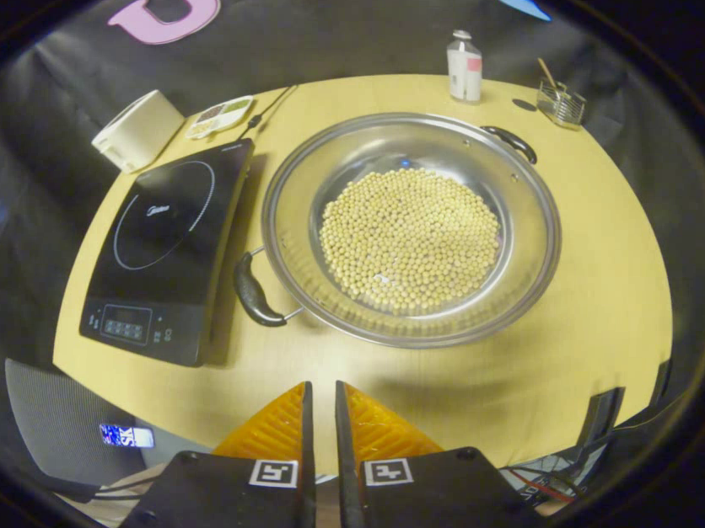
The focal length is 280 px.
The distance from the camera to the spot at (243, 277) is 8.5 in.
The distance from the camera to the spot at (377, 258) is 11.3 in.
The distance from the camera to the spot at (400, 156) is 12.8 in.
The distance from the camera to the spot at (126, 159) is 16.4 in.
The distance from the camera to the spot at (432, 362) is 9.1 in.
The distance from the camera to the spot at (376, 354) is 9.6 in.
